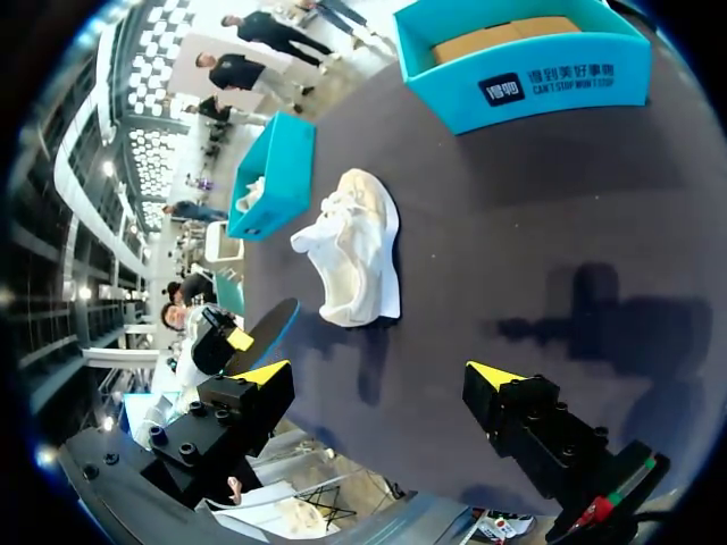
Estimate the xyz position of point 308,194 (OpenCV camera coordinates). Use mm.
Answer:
(-189, -226, 593)

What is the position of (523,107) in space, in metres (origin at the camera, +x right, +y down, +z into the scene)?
(0.205, -0.245, 0.227)

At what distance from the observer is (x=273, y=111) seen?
3273 millimetres

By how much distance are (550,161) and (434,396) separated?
15.27 inches

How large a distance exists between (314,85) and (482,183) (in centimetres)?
342.7

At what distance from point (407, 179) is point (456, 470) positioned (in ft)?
1.688

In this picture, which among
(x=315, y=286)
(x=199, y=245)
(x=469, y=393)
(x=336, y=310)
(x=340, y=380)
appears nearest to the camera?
(x=469, y=393)

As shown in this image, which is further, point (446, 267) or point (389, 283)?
point (389, 283)

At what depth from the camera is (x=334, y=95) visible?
203.3 centimetres

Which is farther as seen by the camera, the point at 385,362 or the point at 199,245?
the point at 199,245

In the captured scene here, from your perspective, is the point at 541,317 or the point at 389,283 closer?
the point at 541,317

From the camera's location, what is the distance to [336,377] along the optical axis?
0.494 meters

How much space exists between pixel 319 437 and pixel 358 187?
2.070 feet

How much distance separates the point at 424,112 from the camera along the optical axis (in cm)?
36.8

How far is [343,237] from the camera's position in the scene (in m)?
0.333

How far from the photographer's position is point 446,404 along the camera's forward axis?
0.322m

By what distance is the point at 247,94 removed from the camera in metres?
3.605

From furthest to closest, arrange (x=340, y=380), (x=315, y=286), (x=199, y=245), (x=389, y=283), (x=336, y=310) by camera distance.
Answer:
(x=199, y=245), (x=315, y=286), (x=340, y=380), (x=389, y=283), (x=336, y=310)

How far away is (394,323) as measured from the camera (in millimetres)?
398

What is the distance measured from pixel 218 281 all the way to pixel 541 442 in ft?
5.472

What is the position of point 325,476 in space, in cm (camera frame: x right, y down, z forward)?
(-56.0, 205.9, 181.8)

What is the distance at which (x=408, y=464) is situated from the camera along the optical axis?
355mm
